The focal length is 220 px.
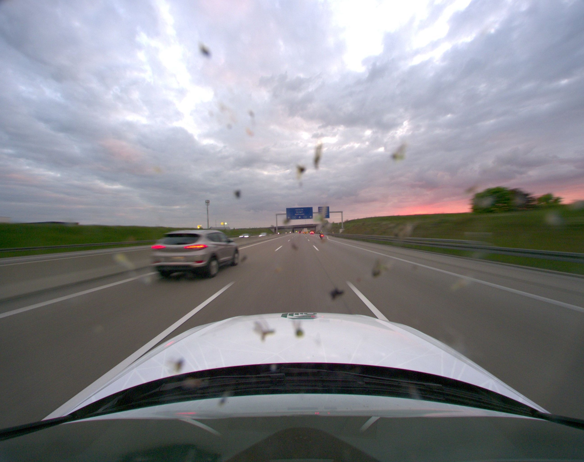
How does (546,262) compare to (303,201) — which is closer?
(546,262)

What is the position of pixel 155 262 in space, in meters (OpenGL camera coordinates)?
(-2.96, -0.69, -4.60)

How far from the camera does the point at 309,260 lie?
1142cm

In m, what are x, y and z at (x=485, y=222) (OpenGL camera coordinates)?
(14.68, 0.54, -16.96)

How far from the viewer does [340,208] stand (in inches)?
2898

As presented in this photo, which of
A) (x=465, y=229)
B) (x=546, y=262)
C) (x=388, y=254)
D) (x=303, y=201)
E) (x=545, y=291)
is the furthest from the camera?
(x=303, y=201)

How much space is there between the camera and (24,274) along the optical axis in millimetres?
5577

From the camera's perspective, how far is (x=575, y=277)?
6.73 m

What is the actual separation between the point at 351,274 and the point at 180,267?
17.2ft

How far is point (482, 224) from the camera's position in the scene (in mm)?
17154

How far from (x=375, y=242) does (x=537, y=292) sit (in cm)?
2147

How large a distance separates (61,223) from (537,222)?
52.4 metres

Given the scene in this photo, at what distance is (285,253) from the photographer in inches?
610

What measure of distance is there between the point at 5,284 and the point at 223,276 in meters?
5.03

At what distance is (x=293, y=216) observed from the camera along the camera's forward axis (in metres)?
74.8

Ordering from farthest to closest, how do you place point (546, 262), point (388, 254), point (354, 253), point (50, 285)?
point (354, 253) > point (388, 254) > point (546, 262) > point (50, 285)

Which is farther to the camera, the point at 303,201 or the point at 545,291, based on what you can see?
the point at 303,201

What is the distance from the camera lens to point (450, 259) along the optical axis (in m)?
11.0

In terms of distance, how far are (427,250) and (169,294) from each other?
15.8 m

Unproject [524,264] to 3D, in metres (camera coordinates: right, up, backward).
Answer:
(9.27, -1.41, -8.86)

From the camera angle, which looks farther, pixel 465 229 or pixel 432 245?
pixel 465 229

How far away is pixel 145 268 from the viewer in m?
4.45

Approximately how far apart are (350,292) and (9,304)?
7667mm
